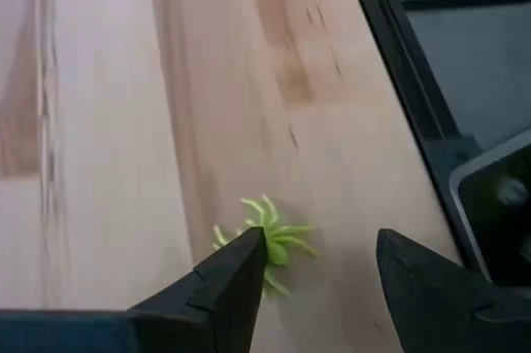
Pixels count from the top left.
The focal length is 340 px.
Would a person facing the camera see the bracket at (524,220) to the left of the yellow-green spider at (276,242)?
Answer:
Yes.
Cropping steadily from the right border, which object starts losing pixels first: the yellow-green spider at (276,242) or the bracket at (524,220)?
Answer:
The bracket.
